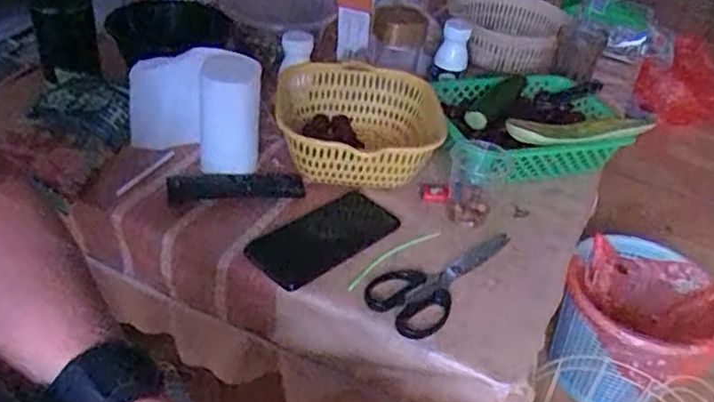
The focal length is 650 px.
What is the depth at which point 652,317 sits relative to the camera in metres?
1.07

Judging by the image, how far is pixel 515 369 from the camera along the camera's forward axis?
57.9 cm

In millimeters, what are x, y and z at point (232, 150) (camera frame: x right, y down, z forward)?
(-141, -57, 738)

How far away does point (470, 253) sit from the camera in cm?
68.3

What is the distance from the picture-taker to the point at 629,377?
0.93 meters

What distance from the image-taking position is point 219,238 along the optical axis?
2.184 feet

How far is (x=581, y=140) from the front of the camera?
785mm

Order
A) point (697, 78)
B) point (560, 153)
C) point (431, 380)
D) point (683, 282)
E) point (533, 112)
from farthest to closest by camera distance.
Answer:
point (697, 78), point (683, 282), point (533, 112), point (560, 153), point (431, 380)

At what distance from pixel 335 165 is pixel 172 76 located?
0.21m

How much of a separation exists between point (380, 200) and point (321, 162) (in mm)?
83

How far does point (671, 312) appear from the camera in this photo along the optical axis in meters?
1.05

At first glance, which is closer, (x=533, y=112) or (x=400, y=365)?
(x=400, y=365)

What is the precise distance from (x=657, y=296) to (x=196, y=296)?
764 millimetres

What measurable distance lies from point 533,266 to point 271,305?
27.9cm

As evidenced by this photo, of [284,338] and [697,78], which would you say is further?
[697,78]

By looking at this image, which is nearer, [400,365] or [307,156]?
[400,365]

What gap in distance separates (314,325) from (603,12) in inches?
33.19

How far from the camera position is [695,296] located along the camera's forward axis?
1.02m

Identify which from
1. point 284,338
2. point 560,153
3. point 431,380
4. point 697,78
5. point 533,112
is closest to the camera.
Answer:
point 431,380

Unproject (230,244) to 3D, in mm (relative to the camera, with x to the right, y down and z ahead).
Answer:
(-129, 44, 664)

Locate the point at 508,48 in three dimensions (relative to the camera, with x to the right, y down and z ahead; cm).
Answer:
(23.3, -23.5, 100.0)

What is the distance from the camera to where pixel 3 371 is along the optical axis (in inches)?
12.54

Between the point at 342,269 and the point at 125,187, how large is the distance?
0.26 metres
